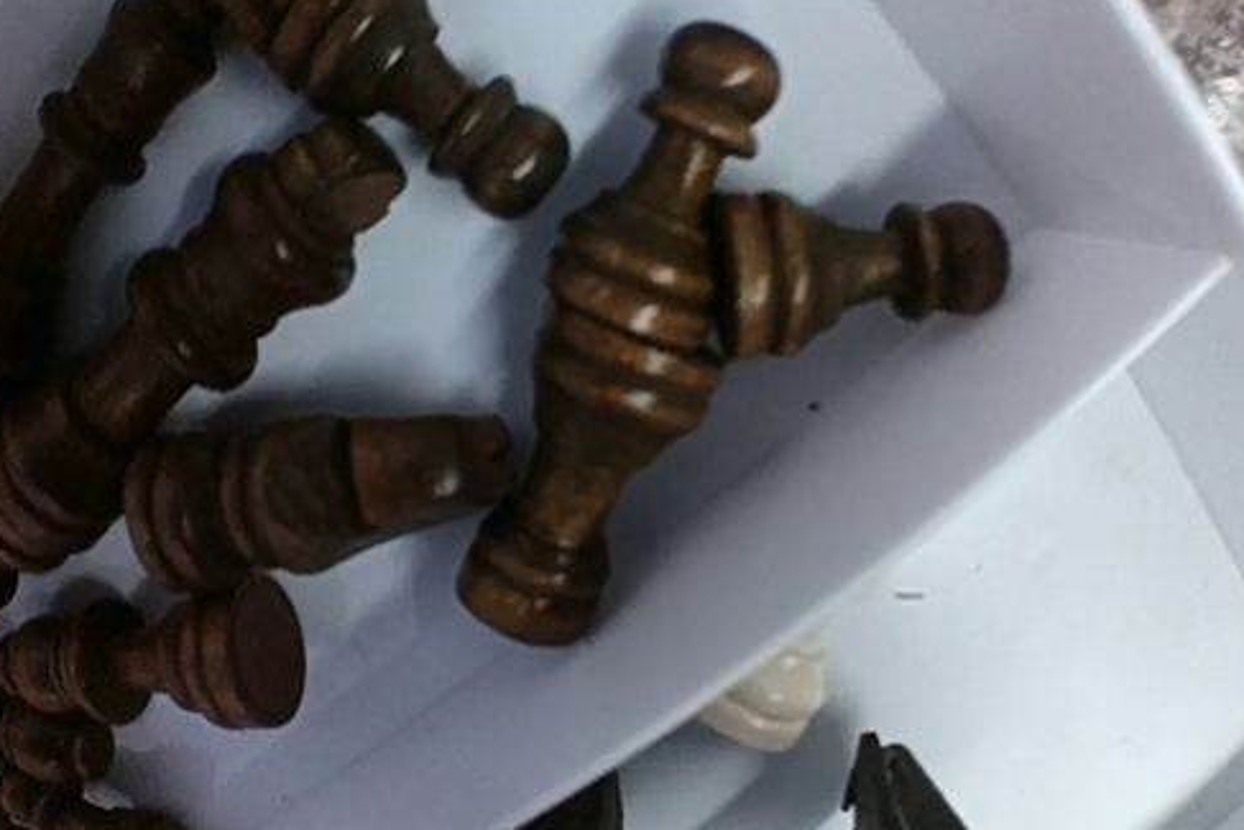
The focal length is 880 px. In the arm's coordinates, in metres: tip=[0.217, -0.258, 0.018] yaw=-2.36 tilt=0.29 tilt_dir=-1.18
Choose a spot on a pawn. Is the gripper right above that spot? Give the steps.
Pawn: at (793, 269)
Where the gripper would land: (733, 764)
Gap right in the image ≈ 0.005 m
Gap up in the image ≈ 0.060 m
Image right, in the arm's axes = (cos(yaw), sin(yaw)) = (cos(-2.36), sin(-2.36)) = (-0.710, -0.704)
Image up, in the arm's axes = (-sin(yaw), cos(yaw)) = (0.704, -0.710)
Move = gap right × image right + gap up × image up = 0.005 × (-0.710, -0.704) + 0.060 × (0.704, -0.710) = (0.039, -0.046) m
New position = tip + move = (0.217, -0.258) + (0.039, -0.046) = (0.256, -0.304) m
Length of the move = √(0.039² + (-0.046)²) = 0.060 m
Lined up (within 0.02 m)? 0.060 ≥ 0.02, so no
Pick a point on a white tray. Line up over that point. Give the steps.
White tray: at (1160, 675)
Where the gripper would land: (733, 764)
Gap right in the image ≈ 0.058 m
Gap up in the image ≈ 0.003 m
Image right, in the arm's axes = (cos(yaw), sin(yaw)) = (cos(-2.36), sin(-2.36)) = (-0.710, -0.704)
Image up, in the arm's axes = (-sin(yaw), cos(yaw)) = (0.704, -0.710)
Move = gap right × image right + gap up × image up = 0.058 × (-0.710, -0.704) + 0.003 × (0.704, -0.710) = (-0.039, -0.043) m
New position = tip + move = (0.217, -0.258) + (-0.039, -0.043) = (0.178, -0.301) m
Length of the move = √((-0.039)² + (-0.043)²) = 0.058 m
Lined up already (within 0.02 m)? 0.058 ≥ 0.02, so no
